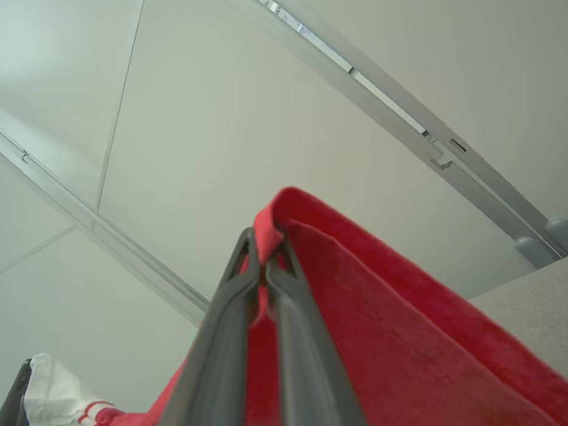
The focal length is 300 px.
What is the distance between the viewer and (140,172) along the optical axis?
982 millimetres

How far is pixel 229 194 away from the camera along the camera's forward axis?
0.896m

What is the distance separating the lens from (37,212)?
1049 millimetres

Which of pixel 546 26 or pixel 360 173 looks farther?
pixel 360 173

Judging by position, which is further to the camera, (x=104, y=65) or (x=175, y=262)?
(x=175, y=262)

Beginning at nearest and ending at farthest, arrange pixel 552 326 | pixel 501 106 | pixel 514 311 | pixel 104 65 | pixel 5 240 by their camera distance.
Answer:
pixel 552 326, pixel 514 311, pixel 501 106, pixel 104 65, pixel 5 240

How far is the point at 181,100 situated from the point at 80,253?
2.442ft

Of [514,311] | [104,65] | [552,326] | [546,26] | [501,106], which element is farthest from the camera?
[104,65]

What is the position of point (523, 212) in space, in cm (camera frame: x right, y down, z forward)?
(48.6, -0.2, 64.4)

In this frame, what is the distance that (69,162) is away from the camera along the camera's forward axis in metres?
1.054

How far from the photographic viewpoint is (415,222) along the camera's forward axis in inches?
28.97

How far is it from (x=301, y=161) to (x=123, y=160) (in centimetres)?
64.0

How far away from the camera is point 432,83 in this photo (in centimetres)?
58.9

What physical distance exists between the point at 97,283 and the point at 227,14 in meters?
1.001

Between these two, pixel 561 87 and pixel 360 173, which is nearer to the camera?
pixel 561 87

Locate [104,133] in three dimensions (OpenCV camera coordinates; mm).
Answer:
(-586, -262, 915)

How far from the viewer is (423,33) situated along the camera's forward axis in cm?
55.3

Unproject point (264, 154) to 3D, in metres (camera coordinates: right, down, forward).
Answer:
(-0.052, -0.156, 0.790)

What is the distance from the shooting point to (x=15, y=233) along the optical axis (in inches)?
37.04

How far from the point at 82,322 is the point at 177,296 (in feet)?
1.111

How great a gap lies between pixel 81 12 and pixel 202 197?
0.608 m

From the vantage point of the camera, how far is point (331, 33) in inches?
23.70

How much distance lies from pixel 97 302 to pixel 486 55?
1.289 m
